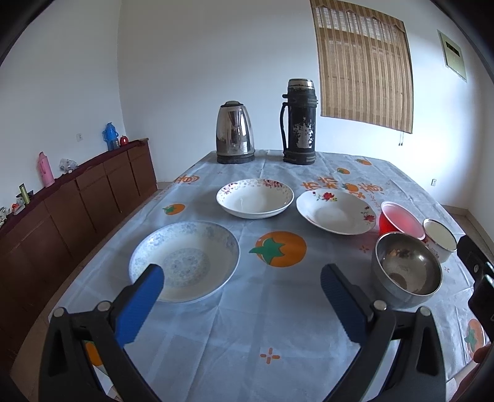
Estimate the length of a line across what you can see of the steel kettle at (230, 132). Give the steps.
True span ≈ 14.4 cm
Endpoints: (215, 133), (252, 131)
Span in the image = √((252 − 215)² + (133 − 131)²) = 37 px
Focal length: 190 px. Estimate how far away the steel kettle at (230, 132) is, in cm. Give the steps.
Distance from the camera = focal length × true span / span in the image = 190 × 14.4 / 37 = 73.9 cm
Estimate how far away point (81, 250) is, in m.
1.352
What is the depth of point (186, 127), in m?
2.041
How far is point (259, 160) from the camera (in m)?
0.739
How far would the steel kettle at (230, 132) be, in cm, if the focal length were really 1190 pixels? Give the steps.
Distance from the camera = focal length × true span / span in the image = 1190 × 14.4 / 37 = 463.1 cm
